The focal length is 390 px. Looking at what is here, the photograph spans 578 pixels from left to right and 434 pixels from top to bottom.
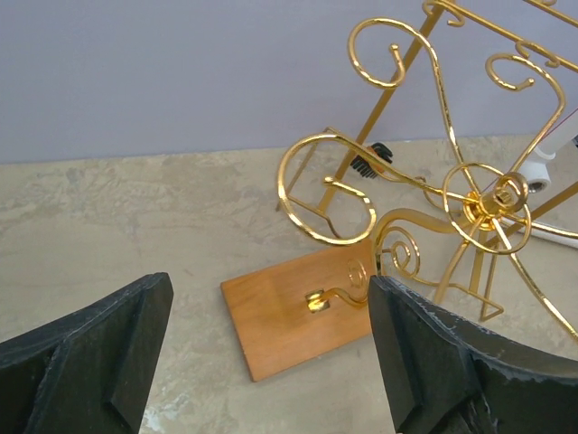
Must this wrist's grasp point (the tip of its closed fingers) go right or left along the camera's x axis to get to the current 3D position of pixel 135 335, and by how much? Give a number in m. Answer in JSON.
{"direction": "left", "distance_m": 0.037}

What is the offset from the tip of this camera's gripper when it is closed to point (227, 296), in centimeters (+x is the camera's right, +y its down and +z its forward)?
(-6.7, 7.0, 32.2)

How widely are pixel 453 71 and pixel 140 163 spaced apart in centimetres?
48.4

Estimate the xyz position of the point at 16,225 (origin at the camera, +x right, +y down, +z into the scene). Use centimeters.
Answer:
(-33.5, 1.1, 47.3)

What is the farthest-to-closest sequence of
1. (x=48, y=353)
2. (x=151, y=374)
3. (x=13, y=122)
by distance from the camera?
(x=13, y=122)
(x=151, y=374)
(x=48, y=353)

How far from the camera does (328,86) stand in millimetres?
547

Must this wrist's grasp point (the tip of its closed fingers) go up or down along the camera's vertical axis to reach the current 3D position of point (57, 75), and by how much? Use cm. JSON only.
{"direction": "up", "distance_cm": 18.1}

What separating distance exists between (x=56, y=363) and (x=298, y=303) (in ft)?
1.394

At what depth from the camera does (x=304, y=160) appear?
61.3cm

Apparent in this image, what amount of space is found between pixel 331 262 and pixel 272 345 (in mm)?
137

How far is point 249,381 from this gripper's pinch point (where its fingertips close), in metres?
0.346

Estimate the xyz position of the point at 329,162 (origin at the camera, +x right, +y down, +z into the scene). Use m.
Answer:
(0.065, -0.089, 0.637)

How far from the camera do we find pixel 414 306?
10.5 cm

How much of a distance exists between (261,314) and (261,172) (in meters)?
0.225

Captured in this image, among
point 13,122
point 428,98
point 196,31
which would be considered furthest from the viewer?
point 428,98

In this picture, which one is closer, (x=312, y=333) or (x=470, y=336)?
(x=470, y=336)

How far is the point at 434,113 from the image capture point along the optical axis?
2.174 ft

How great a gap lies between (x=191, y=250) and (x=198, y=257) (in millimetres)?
13

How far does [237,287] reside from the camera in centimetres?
47.9

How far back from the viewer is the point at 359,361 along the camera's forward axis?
0.491m

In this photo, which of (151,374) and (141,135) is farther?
(141,135)

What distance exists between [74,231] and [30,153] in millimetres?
126

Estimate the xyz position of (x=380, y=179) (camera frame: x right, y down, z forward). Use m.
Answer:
(0.151, -0.062, 0.645)

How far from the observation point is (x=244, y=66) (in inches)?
18.90

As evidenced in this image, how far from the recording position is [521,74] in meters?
0.632

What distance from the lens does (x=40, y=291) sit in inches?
17.46

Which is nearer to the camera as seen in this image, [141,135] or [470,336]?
[470,336]
